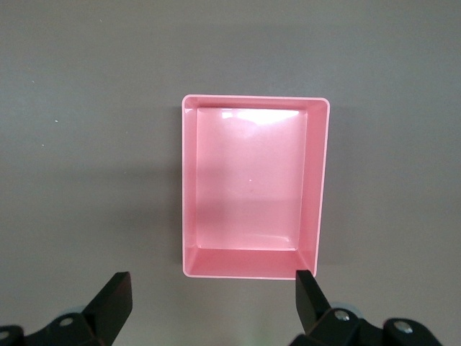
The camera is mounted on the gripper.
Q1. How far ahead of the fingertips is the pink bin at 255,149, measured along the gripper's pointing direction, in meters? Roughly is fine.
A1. around 0.41 m

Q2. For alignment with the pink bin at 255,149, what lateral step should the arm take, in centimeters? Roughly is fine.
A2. right 6 cm

